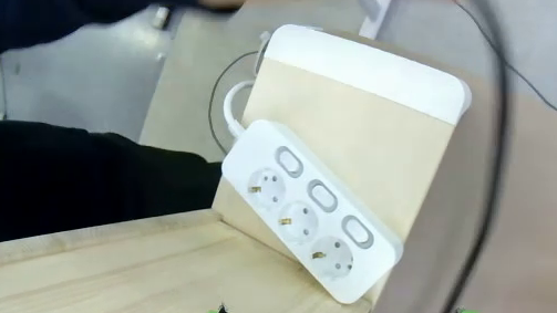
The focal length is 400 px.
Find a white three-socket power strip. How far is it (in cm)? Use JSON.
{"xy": [313, 211], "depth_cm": 34.8}
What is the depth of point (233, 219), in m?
0.407
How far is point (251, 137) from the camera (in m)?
0.358
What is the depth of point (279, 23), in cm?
148.0
